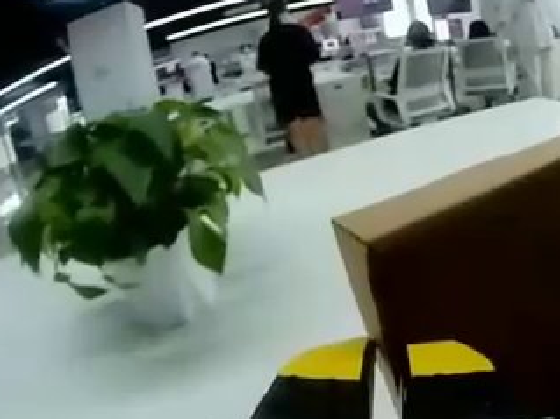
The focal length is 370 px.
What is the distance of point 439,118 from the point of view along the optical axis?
2658 mm

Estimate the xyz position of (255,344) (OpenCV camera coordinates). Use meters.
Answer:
(-0.037, 0.162, 0.432)

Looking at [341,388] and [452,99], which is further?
[452,99]

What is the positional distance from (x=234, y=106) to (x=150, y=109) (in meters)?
2.830

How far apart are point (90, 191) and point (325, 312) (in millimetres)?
309

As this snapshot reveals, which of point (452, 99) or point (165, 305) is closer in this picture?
point (165, 305)

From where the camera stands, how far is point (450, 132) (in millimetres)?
919

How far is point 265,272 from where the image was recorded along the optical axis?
57.0cm

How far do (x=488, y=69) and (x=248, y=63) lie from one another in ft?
14.009

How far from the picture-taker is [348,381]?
0.088 meters

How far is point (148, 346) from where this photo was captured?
18.84 inches

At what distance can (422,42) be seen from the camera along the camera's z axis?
7.863 feet

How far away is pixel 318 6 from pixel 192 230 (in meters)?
6.091

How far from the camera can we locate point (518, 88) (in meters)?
3.089

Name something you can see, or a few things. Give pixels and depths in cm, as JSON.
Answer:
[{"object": "potted plant", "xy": [137, 191], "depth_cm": 34.6}]

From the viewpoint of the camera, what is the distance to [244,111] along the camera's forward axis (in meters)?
3.278

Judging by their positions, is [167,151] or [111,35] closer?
[167,151]

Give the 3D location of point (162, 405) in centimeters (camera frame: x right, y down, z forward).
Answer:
(-15.1, 22.4, 37.4)
